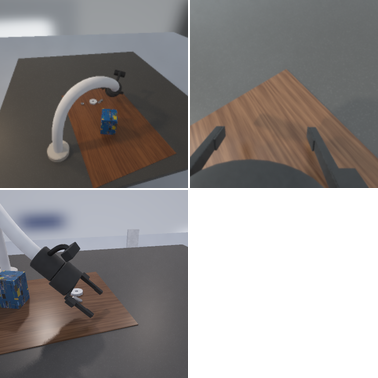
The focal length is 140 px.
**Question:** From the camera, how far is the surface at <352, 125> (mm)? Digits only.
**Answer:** 183

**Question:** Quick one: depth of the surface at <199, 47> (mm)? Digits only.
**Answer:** 316

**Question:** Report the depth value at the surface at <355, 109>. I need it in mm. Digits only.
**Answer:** 195

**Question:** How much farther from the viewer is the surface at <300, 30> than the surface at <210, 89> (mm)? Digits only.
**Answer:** 69

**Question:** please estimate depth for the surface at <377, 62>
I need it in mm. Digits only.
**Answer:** 238

